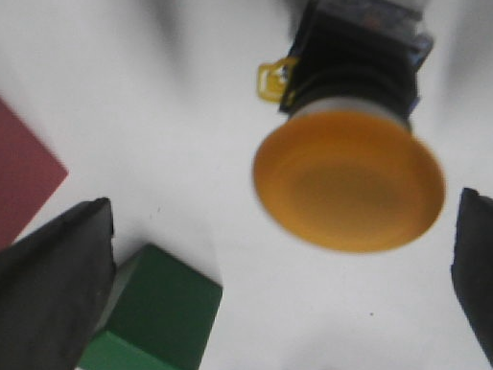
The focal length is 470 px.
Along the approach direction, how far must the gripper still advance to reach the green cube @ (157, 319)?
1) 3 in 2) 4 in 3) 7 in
1)

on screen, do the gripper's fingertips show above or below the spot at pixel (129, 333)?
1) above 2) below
1)

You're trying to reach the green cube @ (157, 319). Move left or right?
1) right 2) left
2)

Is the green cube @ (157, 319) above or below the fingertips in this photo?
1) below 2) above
1)

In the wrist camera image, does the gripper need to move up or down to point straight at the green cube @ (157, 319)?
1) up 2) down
2)

